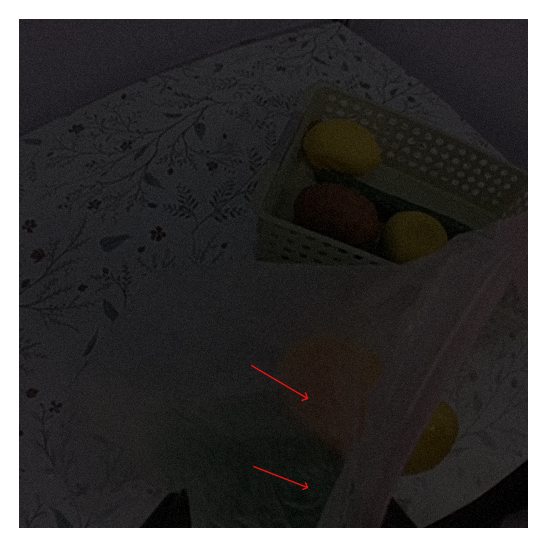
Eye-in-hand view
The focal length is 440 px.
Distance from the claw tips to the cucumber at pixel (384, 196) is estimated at 41.6 centimetres.
